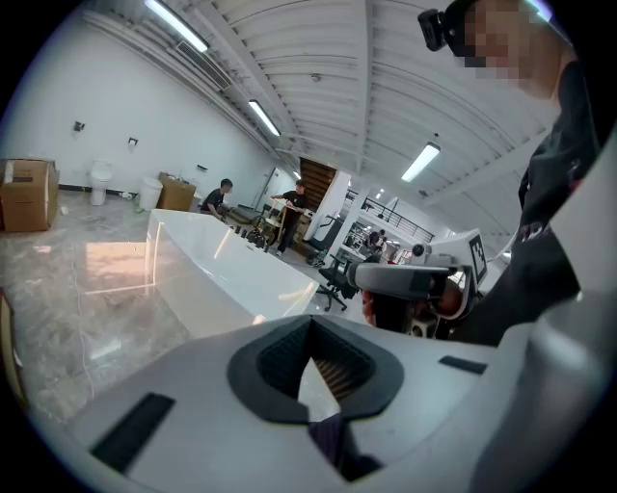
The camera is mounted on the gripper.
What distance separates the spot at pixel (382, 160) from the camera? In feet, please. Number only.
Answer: 8.1
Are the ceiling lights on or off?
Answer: On
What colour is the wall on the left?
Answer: The wall on the left is white.
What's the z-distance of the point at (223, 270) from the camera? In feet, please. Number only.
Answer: 4.1
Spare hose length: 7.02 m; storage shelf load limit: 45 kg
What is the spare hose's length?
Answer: 7.02 m
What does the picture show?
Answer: A fisheye view of a white-walled indoor workspace with several people in dark clothes, cardboard boxes, a large glossy white object and grey equipment up close.
